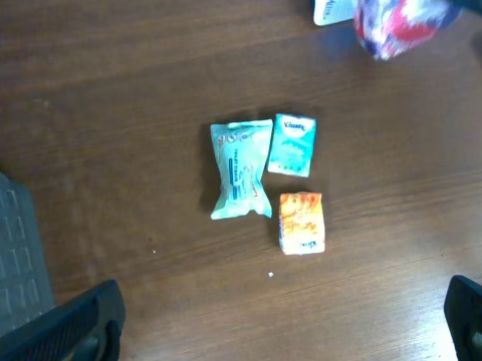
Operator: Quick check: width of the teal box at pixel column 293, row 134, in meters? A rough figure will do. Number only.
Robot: 0.05
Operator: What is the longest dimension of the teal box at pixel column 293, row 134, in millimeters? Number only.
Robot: 74
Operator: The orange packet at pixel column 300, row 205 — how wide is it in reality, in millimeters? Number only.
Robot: 54
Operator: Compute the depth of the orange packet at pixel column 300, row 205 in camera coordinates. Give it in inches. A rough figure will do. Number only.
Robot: 16
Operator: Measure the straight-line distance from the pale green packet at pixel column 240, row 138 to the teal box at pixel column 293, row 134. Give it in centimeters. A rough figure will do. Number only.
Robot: 7
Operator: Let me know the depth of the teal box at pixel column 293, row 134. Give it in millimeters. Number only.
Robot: 411
